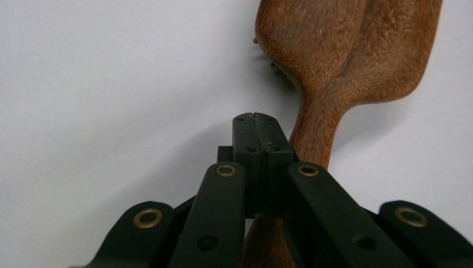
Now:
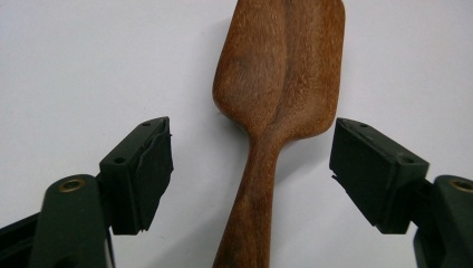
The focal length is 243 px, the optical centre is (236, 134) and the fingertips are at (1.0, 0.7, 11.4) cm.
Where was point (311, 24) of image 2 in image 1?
out of view
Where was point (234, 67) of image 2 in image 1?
out of view
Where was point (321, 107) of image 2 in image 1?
[410, 61]
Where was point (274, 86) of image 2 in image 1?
[349, 22]
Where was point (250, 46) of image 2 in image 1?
out of view
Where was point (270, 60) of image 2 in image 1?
out of view
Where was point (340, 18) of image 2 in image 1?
out of view
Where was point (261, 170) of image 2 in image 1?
[316, 139]
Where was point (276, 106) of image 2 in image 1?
[348, 52]
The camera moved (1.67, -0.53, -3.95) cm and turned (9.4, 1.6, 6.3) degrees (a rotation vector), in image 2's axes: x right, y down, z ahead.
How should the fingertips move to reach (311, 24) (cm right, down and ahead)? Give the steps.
In image 1: out of view, so can't triangulate
Depth by eye ≈ 16.7 cm
Right of the camera = (x − centre x) × depth ÷ focal length = (311 − 236) × 16.7 ÷ 243 = 5.2 cm
Down from the camera = (y − centre y) × depth ÷ focal length = (24 − 134) × 16.7 ÷ 243 = -7.6 cm
Offset = (right, down, depth) − fingertips = (5.2, -7.6, 16.7) − (1.0, 0.7, 11.4) = (4.2, -8.3, 5.3) cm
Between the fingers? no
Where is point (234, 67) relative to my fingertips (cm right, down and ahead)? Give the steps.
In image 1: out of view, so can't triangulate
Depth by eye ≈ 15.6 cm
Right of the camera = (x − centre x) × depth ÷ focal length = (234 − 236) × 15.6 ÷ 243 = -0.1 cm
Down from the camera = (y − centre y) × depth ÷ focal length = (67 − 134) × 15.6 ÷ 243 = -4.3 cm
Offset = (right, down, depth) − fingertips = (-0.1, -4.3, 15.6) − (1.0, 0.7, 11.4) = (-1.1, -5.0, 4.2) cm
Between the fingers? no
